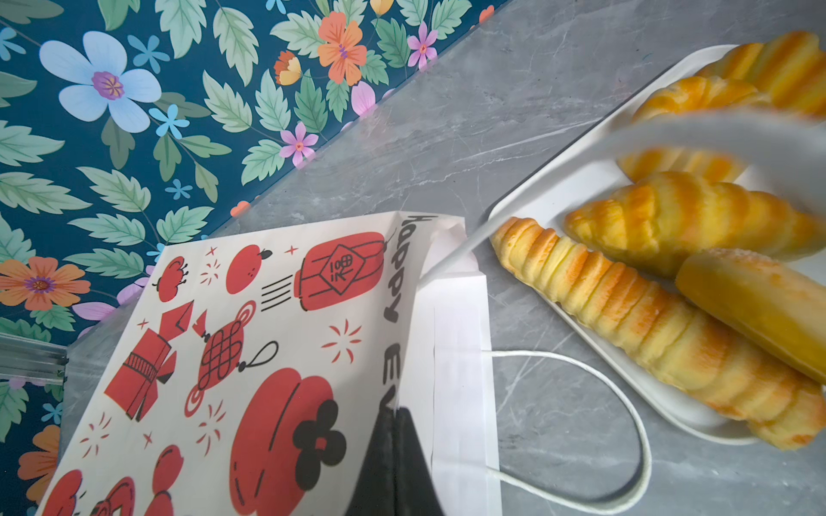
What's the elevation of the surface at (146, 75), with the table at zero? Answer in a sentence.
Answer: It's 163 millimetres up.
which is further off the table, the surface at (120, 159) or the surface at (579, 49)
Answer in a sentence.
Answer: It's the surface at (120, 159).
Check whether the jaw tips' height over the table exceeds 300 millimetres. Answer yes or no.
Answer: No
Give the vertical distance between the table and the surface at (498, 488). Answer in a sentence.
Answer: It's 0 millimetres up.
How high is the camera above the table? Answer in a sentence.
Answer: The camera is at 256 millimetres.
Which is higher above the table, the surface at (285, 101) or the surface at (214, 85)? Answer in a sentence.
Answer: It's the surface at (214, 85).
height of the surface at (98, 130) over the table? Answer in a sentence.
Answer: Its height is 152 millimetres.
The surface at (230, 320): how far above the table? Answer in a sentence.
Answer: Its height is 113 millimetres.
